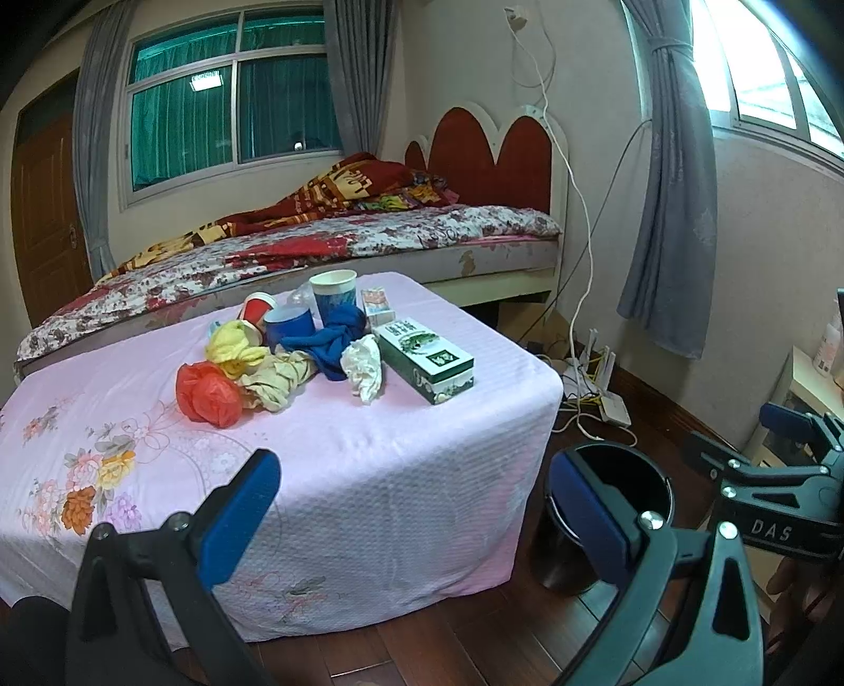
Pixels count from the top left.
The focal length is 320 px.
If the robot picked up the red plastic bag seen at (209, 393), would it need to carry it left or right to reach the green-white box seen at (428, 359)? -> Right
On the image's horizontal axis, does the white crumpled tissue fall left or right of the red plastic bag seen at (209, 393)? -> Right
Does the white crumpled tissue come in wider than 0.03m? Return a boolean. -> True
